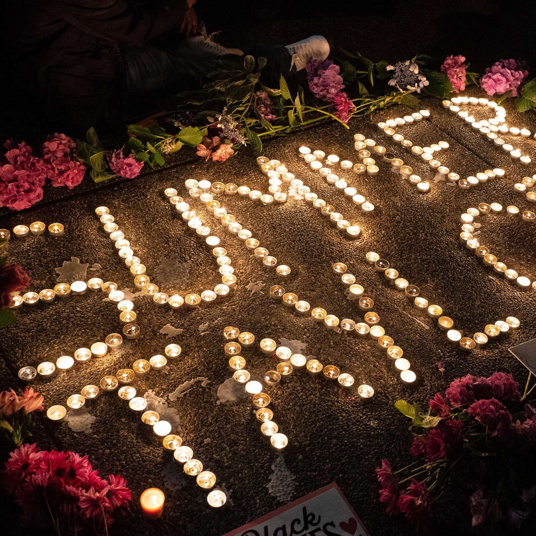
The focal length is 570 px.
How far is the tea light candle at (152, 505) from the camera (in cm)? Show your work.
Edge pixels: (152, 487), (152, 518)
Physical size: about 9.2 cm
Apparent size = 518 - 487 = 31 px
Depth = focal length * physical size / apparent size = 570 * 9.2 / 31 = 169.2 cm
